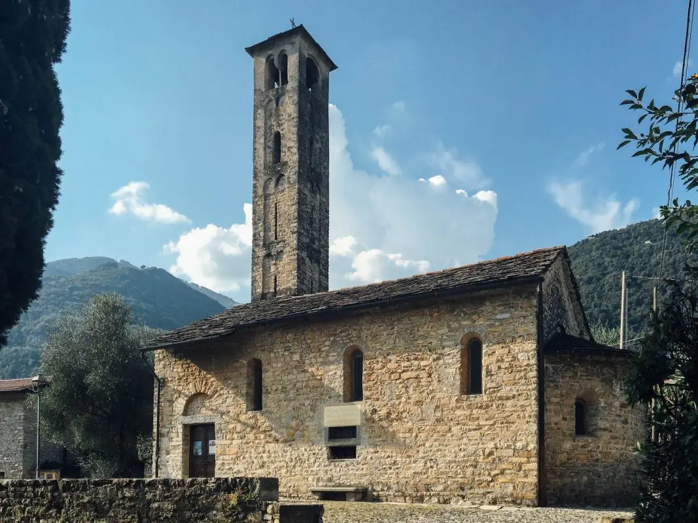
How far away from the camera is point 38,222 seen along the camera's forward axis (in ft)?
41.1

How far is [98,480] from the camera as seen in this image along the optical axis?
393 inches

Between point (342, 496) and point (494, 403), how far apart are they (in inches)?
171

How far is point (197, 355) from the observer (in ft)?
61.4

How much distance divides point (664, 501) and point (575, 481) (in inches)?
342

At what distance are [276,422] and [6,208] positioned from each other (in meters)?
8.36

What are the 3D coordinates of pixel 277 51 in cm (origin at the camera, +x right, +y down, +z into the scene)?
(-275, -802, 2525)

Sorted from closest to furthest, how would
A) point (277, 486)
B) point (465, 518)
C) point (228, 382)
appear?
point (277, 486)
point (465, 518)
point (228, 382)

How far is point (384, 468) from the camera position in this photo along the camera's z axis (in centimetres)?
1512

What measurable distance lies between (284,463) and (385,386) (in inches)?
136

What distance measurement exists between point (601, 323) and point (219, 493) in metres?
35.6

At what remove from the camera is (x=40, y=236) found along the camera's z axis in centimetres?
1273

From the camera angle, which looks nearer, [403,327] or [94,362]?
[403,327]

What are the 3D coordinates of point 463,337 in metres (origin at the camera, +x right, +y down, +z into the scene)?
(2.55, 1.68, 14.71)

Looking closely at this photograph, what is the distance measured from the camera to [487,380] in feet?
46.7

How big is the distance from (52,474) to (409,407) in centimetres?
2284

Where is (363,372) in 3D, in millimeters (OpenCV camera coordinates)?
(345, 2674, 15836)

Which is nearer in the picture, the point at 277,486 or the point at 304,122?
the point at 277,486

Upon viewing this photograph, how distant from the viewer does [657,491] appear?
5918 millimetres

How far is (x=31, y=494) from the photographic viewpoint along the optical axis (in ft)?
34.3

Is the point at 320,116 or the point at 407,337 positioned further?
the point at 320,116

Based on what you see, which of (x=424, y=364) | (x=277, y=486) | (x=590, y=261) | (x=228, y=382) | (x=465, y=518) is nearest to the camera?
(x=277, y=486)

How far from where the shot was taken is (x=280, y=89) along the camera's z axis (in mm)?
24688
